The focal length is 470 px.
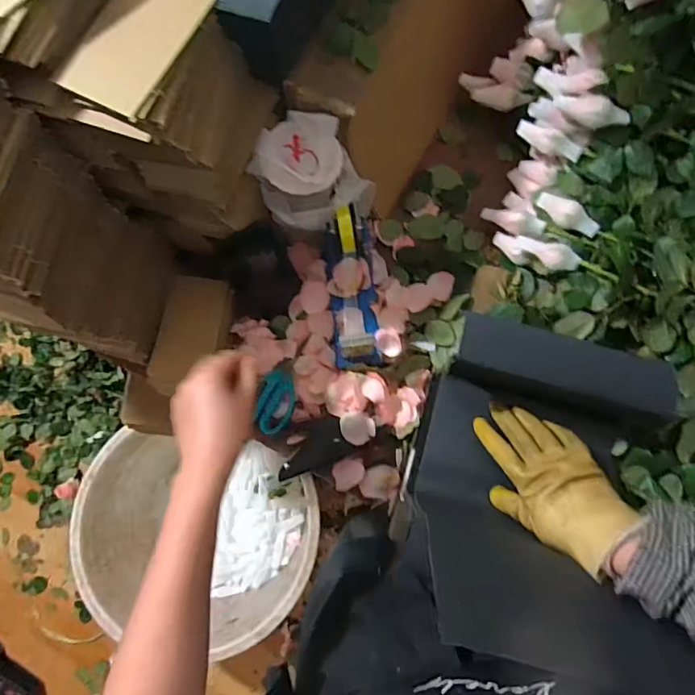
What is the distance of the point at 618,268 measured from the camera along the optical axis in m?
0.588

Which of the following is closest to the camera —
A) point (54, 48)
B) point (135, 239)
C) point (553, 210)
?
point (54, 48)

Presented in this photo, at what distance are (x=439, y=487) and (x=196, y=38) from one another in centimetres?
50.2

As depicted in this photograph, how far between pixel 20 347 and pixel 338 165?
155.9 centimetres

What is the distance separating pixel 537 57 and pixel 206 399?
646mm

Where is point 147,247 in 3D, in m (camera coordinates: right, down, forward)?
(-0.246, -0.124, 0.581)

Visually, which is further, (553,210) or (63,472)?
(63,472)

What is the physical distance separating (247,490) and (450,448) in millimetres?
975

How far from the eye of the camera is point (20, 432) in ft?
5.164

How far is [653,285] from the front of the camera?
0.615 meters

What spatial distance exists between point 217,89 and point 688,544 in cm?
58.3

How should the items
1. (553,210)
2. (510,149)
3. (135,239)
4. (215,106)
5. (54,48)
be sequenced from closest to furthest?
(54,48) → (215,106) → (135,239) → (553,210) → (510,149)

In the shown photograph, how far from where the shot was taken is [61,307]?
0.468 metres

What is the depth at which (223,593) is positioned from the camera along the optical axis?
4.222ft

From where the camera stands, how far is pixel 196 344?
635 millimetres

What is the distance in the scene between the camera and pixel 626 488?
1.771 ft

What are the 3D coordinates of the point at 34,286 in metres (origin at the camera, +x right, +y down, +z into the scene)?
(-0.286, -0.056, 0.431)

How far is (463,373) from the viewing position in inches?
21.33

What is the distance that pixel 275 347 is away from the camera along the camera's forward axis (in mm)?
656

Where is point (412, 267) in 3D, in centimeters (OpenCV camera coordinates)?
(9.5, -11.8, 69.4)

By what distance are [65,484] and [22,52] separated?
4.940ft

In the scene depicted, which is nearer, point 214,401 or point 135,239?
point 214,401

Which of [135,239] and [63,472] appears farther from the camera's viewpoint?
[63,472]
